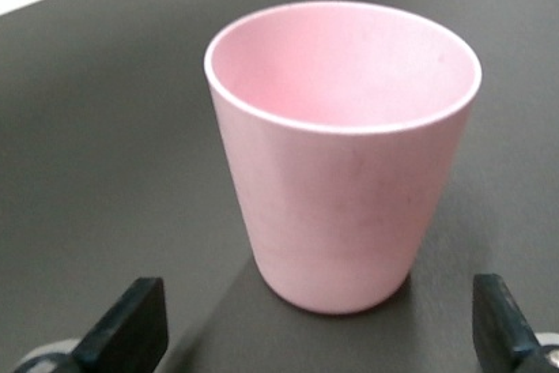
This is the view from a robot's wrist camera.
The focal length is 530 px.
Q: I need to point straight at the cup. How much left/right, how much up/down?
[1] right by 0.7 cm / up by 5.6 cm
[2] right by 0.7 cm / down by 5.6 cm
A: [1]
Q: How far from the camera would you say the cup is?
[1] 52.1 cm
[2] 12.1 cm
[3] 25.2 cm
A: [2]
